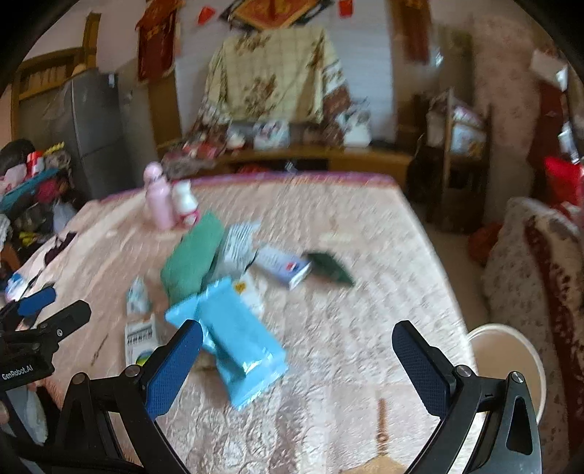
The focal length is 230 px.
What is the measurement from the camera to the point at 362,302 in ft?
0.955

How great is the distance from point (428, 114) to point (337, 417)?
1706mm

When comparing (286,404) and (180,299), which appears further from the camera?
(180,299)

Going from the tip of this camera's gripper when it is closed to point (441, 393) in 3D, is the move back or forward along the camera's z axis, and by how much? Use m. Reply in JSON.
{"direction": "back", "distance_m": 0.074}

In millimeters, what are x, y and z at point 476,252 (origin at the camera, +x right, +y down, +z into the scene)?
(1019, -36, 954)

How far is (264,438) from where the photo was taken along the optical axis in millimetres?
161

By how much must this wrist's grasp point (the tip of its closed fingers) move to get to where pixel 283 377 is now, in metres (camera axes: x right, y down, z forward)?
(-0.012, 0.088, 0.085)

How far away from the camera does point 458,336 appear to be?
0.223m

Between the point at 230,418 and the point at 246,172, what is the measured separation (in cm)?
155.1

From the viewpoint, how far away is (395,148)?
1430 mm

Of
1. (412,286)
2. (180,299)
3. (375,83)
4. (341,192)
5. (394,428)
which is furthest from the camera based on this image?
(375,83)

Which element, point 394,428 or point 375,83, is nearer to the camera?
point 394,428

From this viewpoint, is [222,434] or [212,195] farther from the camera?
[212,195]

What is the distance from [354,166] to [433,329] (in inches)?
51.49

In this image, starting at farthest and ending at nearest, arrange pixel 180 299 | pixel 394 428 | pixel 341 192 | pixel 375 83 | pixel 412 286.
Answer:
pixel 375 83 > pixel 341 192 > pixel 412 286 > pixel 180 299 > pixel 394 428

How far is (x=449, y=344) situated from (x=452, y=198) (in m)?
1.252

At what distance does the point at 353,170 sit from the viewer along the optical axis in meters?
1.354

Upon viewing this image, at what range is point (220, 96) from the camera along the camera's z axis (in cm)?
125.0

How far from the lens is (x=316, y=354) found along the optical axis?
0.771 feet

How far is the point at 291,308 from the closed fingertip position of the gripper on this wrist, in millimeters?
166

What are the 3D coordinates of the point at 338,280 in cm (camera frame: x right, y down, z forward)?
(6.2, 2.9, 31.1)

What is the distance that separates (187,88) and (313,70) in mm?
1049

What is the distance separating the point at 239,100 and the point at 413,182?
143.9 centimetres

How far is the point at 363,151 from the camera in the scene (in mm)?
1340

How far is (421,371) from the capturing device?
0.236 ft

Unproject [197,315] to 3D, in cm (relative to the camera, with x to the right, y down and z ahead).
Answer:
(-9.8, 5.8, 21.0)

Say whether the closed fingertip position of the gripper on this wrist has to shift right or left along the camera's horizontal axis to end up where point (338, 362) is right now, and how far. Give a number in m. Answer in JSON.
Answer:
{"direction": "right", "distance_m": 0.047}
